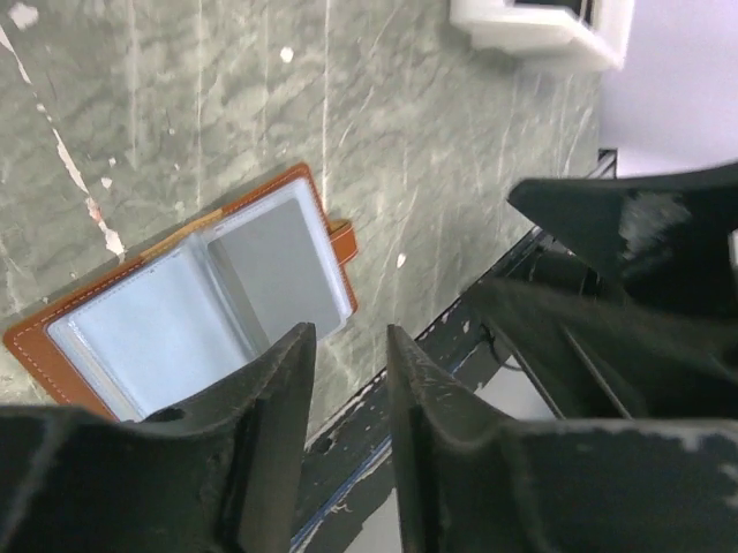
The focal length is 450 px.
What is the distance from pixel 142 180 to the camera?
0.193 metres

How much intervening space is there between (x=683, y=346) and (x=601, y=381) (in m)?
0.028

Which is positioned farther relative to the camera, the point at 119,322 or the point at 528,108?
the point at 528,108

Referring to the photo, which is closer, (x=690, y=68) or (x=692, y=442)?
(x=692, y=442)

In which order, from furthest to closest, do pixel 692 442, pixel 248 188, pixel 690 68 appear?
pixel 690 68 → pixel 248 188 → pixel 692 442

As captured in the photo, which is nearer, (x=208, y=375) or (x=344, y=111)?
(x=208, y=375)

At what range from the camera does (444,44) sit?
324 millimetres

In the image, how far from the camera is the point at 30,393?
17.8 centimetres

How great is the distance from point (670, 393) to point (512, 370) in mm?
398

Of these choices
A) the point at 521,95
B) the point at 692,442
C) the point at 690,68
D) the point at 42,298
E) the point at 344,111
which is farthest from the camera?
the point at 690,68

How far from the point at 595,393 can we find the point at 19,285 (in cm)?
21.6

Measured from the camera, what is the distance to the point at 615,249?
0.678ft

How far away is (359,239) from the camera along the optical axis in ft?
0.979

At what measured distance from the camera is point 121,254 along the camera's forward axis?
0.192 metres

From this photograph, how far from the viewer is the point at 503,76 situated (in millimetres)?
391

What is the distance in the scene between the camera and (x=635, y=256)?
0.204m

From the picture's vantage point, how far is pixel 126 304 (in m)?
0.188

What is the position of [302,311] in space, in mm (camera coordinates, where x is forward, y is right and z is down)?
(256, -37, 18)

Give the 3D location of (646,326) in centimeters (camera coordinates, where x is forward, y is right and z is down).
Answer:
(13.7, 8.5, 1.4)

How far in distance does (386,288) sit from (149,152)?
0.185 meters

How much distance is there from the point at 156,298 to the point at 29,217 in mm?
55

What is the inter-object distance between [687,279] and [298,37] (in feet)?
0.724

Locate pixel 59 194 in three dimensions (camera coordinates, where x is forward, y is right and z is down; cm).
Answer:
(17.1, -11.8, -3.3)
